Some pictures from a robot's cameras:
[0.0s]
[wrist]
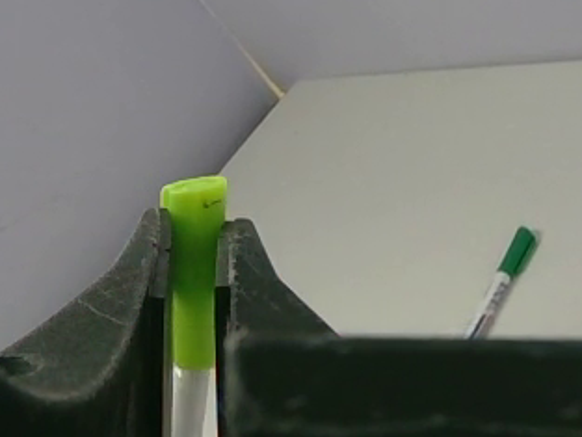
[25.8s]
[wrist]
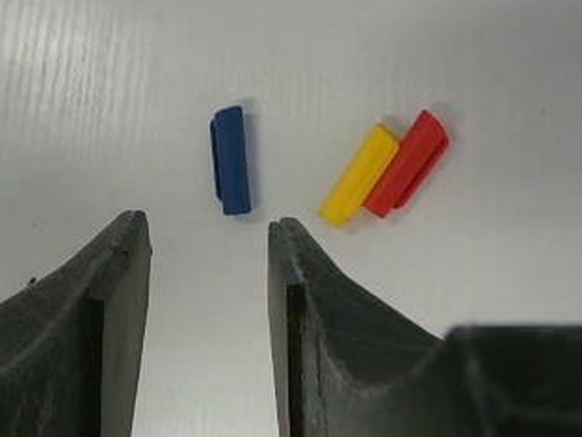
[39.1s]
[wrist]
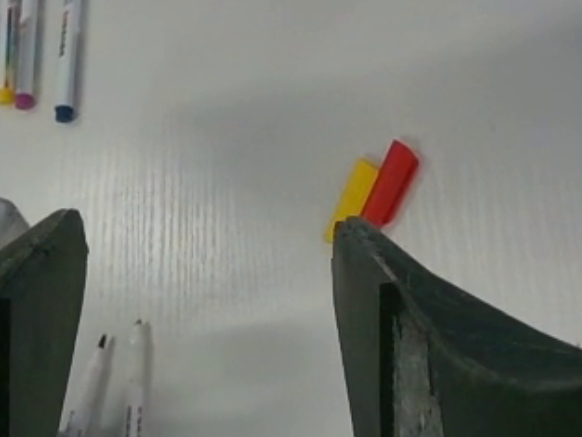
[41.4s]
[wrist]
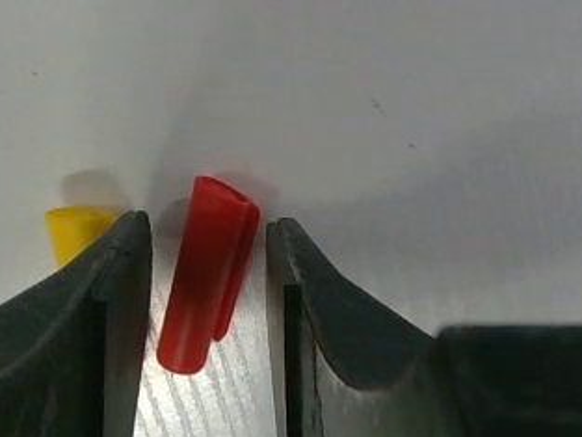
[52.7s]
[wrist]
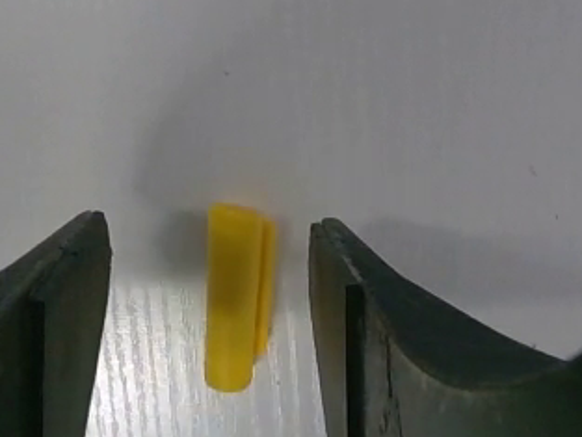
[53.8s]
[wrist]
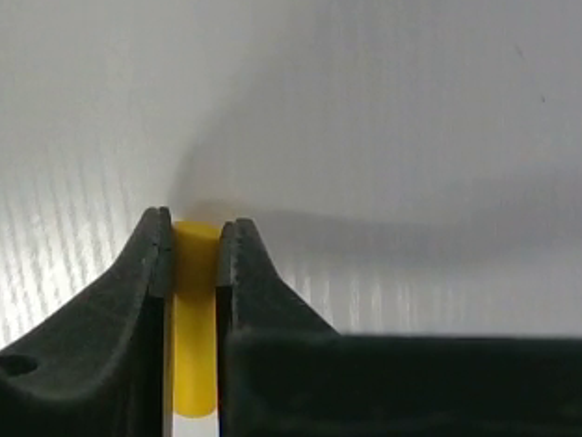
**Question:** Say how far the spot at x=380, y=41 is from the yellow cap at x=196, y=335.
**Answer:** Roughly 2.7 inches

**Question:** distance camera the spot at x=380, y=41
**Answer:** Roughly 5.7 inches

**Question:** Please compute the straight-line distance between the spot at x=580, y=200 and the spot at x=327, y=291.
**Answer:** Roughly 2.2 inches

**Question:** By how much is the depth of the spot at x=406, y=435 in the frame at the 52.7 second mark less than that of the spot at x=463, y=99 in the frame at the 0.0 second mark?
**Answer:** 25.6 inches

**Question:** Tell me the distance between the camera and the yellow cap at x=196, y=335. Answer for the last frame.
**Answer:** Roughly 5.7 inches

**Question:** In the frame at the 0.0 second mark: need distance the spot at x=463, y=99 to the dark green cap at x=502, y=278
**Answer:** Roughly 9.8 inches

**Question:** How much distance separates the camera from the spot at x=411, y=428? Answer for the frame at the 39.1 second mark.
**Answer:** Roughly 3.5 inches

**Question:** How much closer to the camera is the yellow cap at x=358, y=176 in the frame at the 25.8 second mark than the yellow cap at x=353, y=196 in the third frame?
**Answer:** 2.3 inches

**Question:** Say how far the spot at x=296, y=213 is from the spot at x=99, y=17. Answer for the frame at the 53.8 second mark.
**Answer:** Roughly 2.3 inches

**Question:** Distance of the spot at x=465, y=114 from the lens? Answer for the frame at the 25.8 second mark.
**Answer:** Roughly 10.8 inches

